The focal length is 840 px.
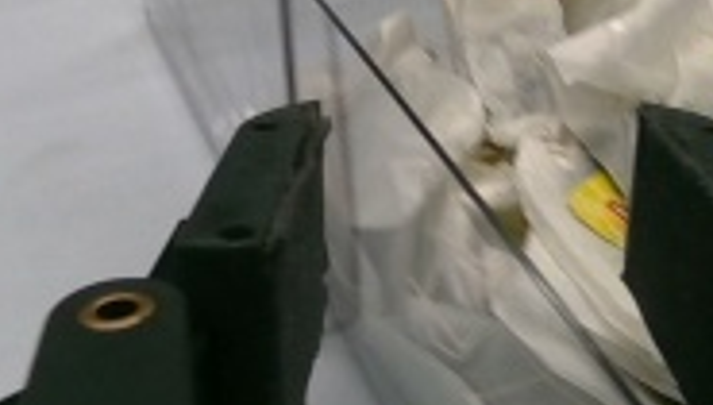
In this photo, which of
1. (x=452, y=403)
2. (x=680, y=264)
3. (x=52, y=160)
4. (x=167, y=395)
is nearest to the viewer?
(x=167, y=395)

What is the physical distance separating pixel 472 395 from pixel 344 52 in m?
0.066

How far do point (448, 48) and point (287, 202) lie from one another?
135 mm

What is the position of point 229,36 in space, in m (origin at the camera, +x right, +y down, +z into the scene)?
(-0.032, -0.042, 0.209)

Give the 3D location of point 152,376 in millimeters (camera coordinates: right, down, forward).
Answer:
(-15, 12, 63)

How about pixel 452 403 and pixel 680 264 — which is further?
pixel 452 403

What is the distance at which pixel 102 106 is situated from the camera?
1.004 feet

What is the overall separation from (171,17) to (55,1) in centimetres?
10.3

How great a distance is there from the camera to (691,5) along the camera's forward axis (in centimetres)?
18.7

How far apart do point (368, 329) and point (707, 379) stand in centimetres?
12.2

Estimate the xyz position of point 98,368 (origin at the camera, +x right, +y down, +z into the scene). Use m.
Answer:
(-0.019, 0.012, 0.063)

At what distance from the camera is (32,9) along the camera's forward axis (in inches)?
14.11

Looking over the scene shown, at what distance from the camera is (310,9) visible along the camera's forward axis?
0.157 m

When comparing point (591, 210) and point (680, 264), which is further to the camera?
point (591, 210)

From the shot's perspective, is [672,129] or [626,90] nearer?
[672,129]

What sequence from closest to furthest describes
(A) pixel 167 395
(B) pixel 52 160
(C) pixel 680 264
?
(A) pixel 167 395 → (C) pixel 680 264 → (B) pixel 52 160

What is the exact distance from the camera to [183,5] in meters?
0.259

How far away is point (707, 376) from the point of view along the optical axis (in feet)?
0.265

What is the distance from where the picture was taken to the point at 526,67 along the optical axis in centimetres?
19.7

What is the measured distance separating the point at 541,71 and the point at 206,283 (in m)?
0.136

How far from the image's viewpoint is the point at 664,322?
3.54 inches

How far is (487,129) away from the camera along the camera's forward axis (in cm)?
18.6
